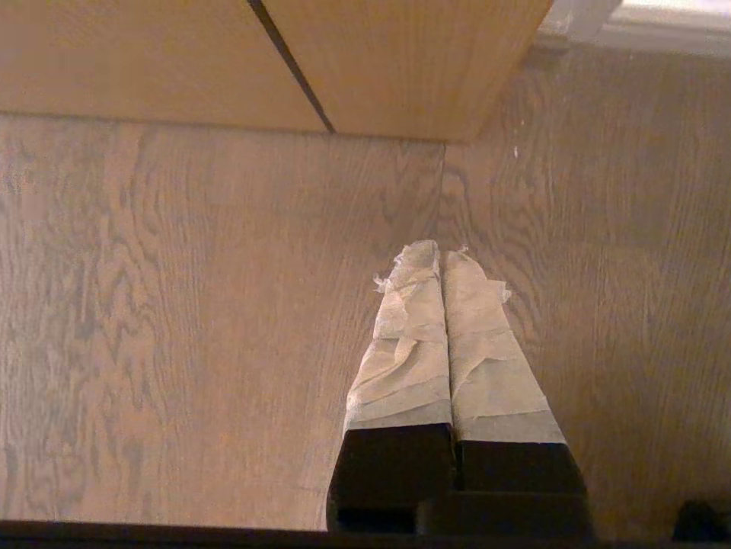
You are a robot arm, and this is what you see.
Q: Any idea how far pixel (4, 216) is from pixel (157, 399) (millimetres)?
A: Estimated: 292 millimeters.
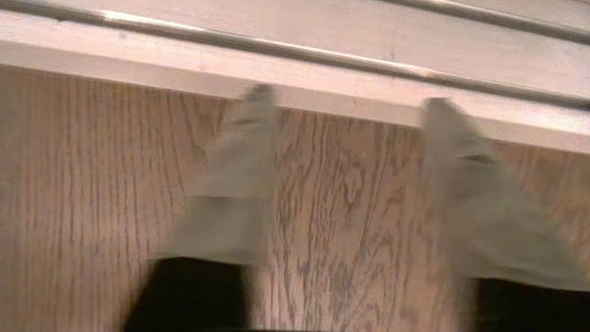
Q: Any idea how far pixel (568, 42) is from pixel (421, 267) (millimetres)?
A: Estimated: 223 millimeters.
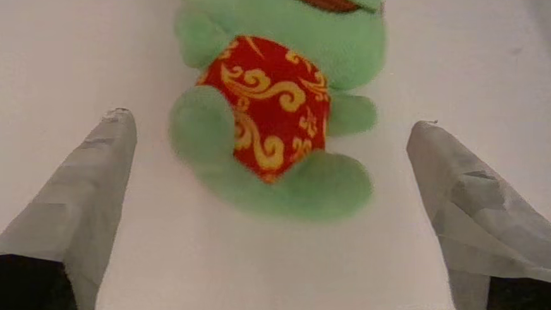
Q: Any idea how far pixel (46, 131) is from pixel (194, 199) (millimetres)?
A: Estimated: 108 millimeters.
